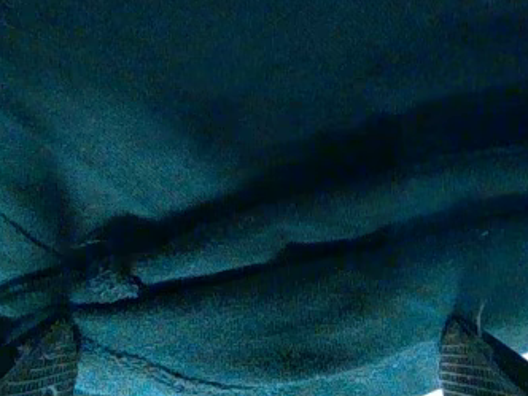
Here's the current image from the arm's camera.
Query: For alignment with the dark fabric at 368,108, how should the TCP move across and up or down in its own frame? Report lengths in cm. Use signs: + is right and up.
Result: (1.8, 4.4)
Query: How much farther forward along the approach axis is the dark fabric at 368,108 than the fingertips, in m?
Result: 0.011
